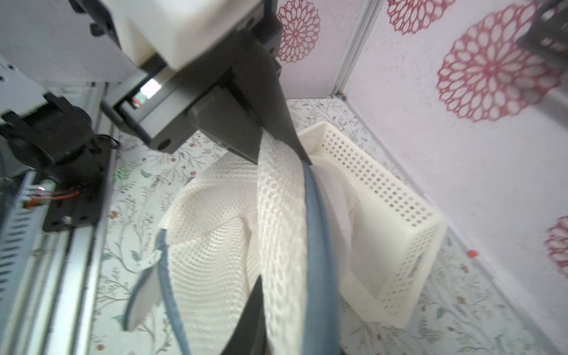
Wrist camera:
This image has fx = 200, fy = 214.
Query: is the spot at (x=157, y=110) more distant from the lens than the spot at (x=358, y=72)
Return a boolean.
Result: false
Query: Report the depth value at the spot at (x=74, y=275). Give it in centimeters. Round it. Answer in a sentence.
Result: It's roughly 29 centimetres from the lens.
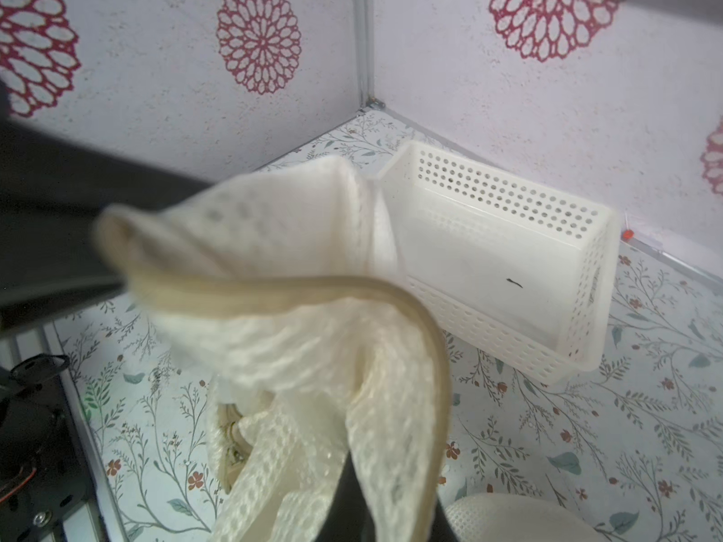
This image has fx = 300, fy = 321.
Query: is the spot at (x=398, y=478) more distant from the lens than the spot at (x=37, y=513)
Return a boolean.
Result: false
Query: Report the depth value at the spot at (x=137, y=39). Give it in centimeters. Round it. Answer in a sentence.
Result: It's roughly 48 centimetres from the lens.
